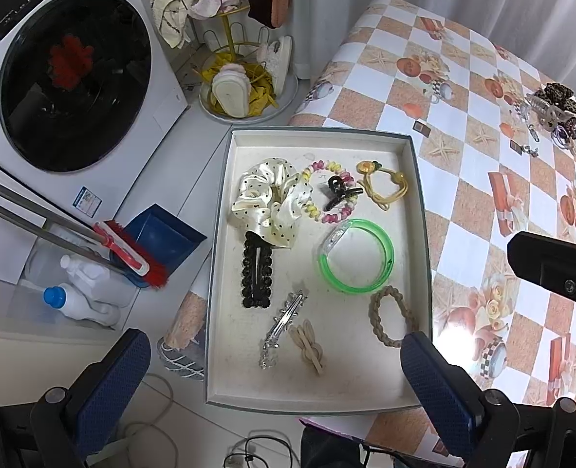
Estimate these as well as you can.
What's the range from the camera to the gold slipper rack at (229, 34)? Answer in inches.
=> Estimated at 32.6 inches.
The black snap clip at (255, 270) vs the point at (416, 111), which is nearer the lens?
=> Closer: the black snap clip at (255, 270)
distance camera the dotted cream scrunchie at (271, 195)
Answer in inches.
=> Somewhere near 11.7 inches.
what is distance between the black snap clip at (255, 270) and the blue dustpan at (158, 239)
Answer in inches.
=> My estimate is 28.7 inches.
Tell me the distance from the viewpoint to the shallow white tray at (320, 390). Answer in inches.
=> 10.4 inches or so.
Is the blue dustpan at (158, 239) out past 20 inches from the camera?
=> yes
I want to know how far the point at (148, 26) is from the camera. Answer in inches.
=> 25.5 inches.
